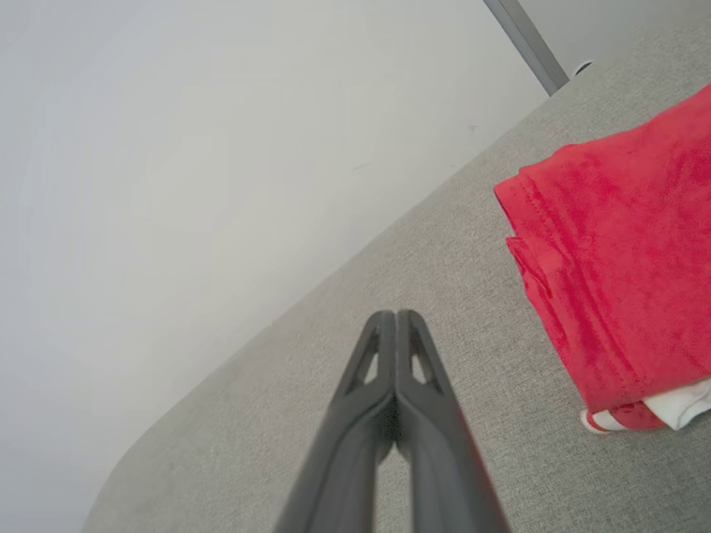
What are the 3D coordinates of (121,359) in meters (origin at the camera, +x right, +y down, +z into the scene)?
(-0.350, 0.139, 0.731)

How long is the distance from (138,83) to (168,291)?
0.943ft

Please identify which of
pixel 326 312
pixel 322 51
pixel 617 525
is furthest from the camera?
pixel 322 51

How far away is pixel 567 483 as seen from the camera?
0.186m

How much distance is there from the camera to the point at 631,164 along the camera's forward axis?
0.194 meters

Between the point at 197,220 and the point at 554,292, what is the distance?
562 mm

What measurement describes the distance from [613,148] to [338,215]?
1.661ft

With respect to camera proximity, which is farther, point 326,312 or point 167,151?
point 167,151

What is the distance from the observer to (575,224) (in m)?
0.203

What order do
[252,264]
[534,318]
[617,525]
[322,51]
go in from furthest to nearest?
[252,264] > [322,51] > [534,318] > [617,525]

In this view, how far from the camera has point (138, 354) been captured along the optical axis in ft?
2.410

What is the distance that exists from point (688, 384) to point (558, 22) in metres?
0.605

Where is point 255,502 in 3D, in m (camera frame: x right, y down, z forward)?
(-0.069, 0.164, 0.336)

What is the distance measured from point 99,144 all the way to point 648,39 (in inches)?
23.82

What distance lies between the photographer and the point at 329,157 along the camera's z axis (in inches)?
25.18

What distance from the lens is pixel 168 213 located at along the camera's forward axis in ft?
2.118

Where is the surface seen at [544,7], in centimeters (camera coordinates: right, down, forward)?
(25.4, -34.7, 58.5)

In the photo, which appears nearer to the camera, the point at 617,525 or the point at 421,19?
the point at 617,525

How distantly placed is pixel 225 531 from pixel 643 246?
33.2 centimetres

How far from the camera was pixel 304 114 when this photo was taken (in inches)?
23.89

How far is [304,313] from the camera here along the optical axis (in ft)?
1.594

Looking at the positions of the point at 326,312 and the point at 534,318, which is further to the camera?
the point at 326,312

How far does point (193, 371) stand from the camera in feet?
2.526
